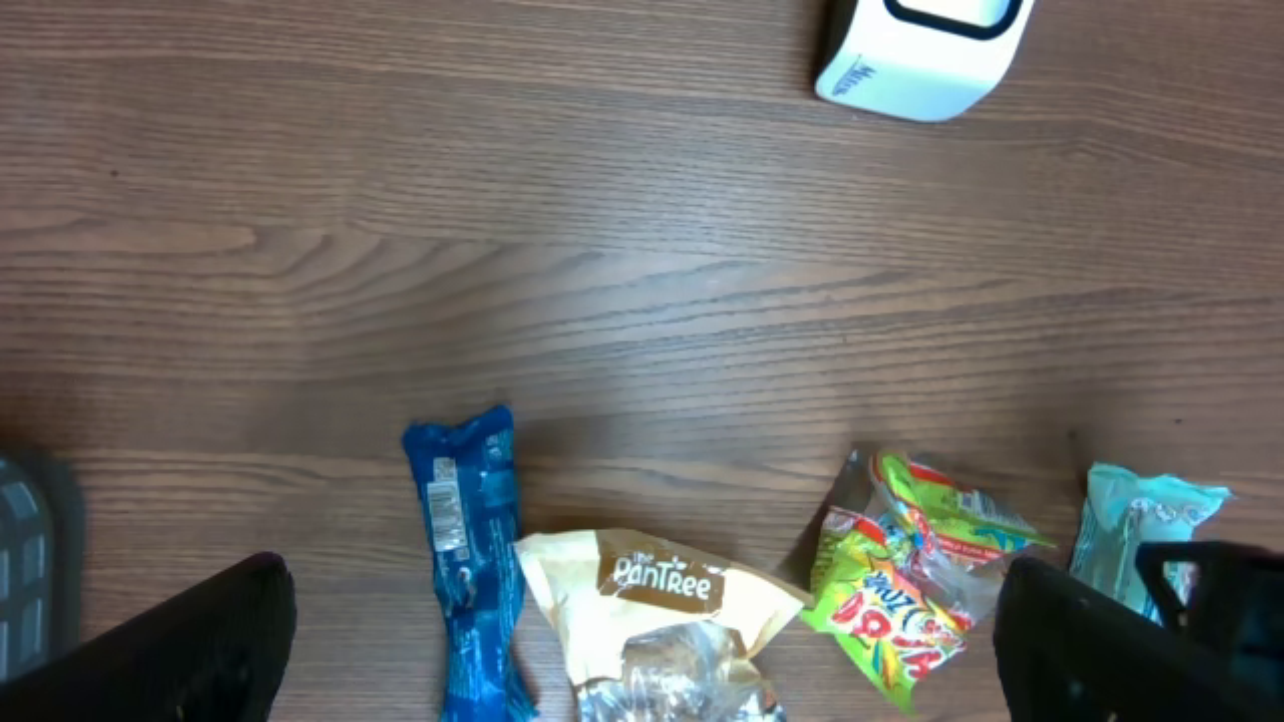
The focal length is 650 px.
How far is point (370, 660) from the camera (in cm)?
37.3
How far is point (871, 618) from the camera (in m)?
0.364
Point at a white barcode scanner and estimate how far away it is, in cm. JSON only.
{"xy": [919, 53], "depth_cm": 32.8}
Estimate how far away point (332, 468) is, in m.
0.363
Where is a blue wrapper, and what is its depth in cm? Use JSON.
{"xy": [462, 454], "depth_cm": 34.9}
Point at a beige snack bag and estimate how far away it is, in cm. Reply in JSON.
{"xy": [663, 612], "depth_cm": 34.5}
